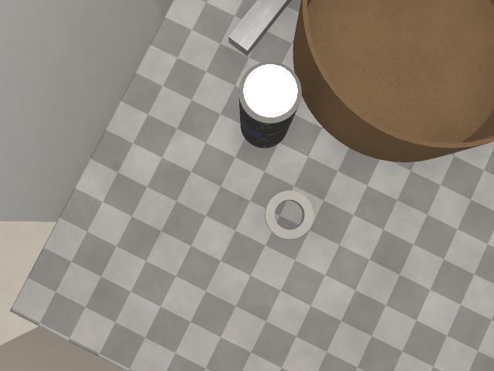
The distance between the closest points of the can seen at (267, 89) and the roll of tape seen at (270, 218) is 5.1 cm.
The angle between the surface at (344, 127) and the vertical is 2°.
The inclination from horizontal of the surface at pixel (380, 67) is 0°.
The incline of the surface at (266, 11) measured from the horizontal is 0°.
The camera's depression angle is 85°.
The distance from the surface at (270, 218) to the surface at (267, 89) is 15.6 cm.
